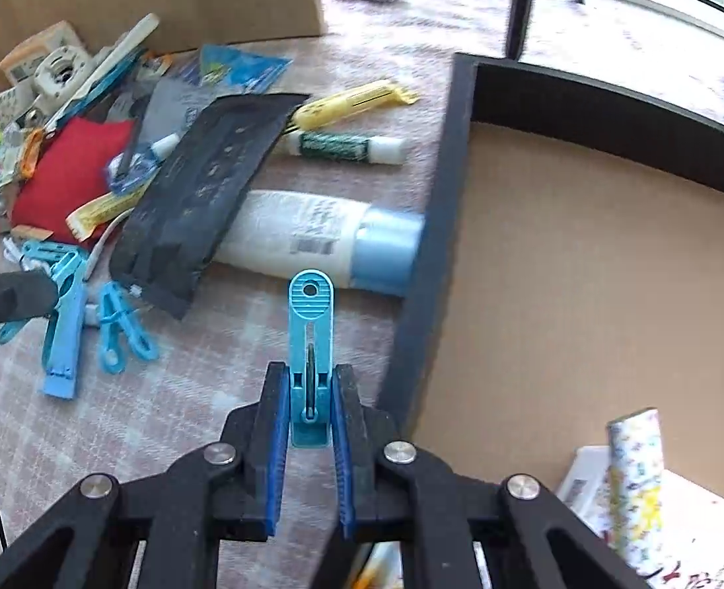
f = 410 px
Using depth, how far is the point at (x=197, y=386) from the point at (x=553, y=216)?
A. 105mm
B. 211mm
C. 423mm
B. 211mm
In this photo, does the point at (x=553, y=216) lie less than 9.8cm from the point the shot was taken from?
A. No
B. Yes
A. No
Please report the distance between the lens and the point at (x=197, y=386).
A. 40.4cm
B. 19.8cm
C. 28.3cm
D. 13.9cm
B. 19.8cm
